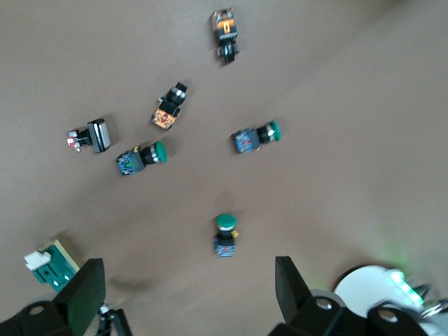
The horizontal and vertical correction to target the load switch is 10.2 inches left and 6.4 inches down.
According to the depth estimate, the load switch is 19.4 inches from the camera.
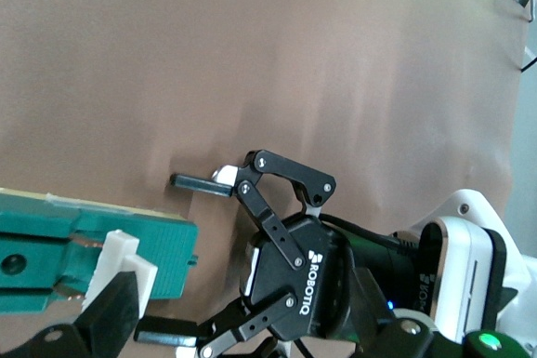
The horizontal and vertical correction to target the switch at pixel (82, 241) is 3.1 inches left and 0.5 inches up.
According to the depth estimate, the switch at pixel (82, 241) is 6.8 inches from the camera.
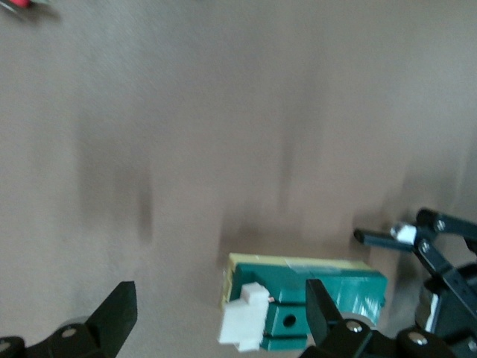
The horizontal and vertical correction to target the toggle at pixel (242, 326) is 0.5 inches right and 1.0 inches down.
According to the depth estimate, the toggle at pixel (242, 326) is 6.6 inches from the camera.
